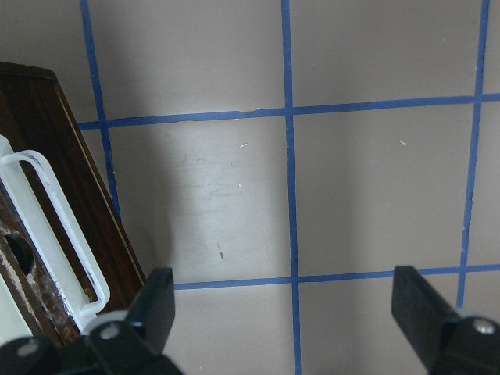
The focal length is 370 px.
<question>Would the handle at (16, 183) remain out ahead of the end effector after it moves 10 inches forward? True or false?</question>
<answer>false</answer>
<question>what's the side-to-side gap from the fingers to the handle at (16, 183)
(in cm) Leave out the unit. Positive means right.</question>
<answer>-22.4</answer>
